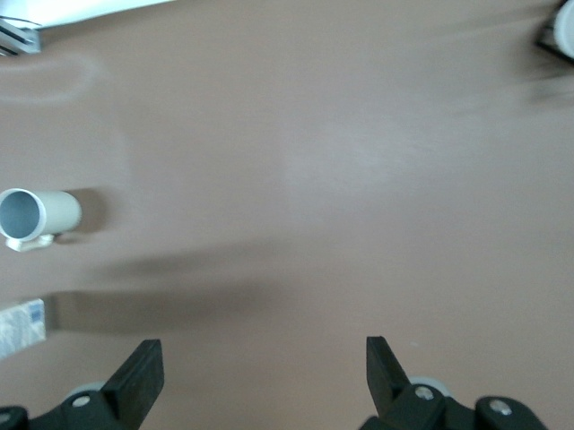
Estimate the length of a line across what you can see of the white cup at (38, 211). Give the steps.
Physical size ~ 7.2 cm
Opposite edges: (34, 192), (44, 235)
Size in pixels = sqrt((44 - 34)**2 + (235 - 192)**2) = 44 px
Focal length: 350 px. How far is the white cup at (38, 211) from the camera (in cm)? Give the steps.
Depth = focal length * physical size / size in pixels = 350 * 7.2 / 44 = 57.3 cm
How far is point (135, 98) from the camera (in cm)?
62.2
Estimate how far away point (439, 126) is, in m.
0.593
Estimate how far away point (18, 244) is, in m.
0.604
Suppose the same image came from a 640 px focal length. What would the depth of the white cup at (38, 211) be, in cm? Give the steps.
Depth = focal length * physical size / size in pixels = 640 * 7.2 / 44 = 104.7 cm
